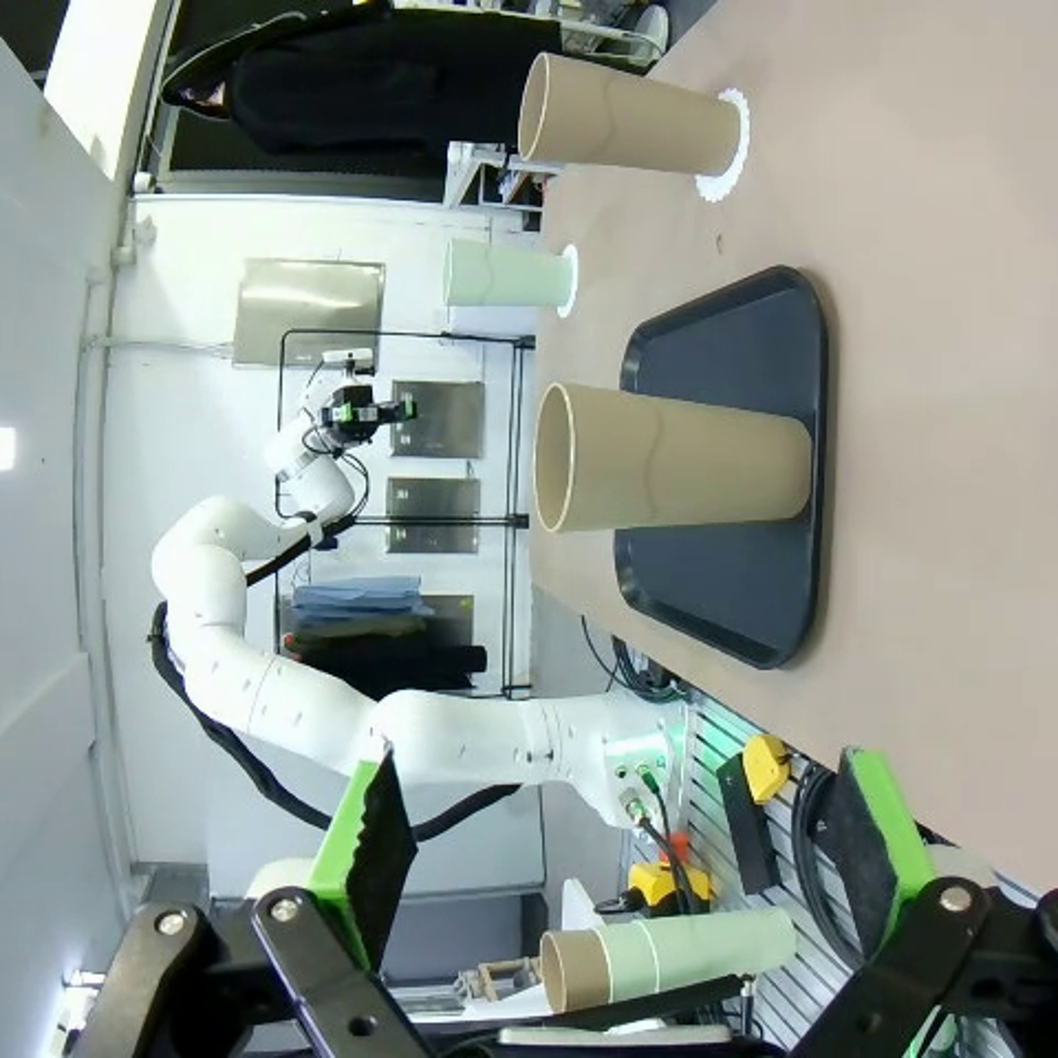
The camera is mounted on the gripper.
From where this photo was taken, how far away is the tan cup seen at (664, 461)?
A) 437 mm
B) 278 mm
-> A
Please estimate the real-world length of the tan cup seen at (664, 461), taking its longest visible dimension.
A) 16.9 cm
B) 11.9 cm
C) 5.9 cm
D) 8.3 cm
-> A
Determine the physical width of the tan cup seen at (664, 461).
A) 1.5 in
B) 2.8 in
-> B
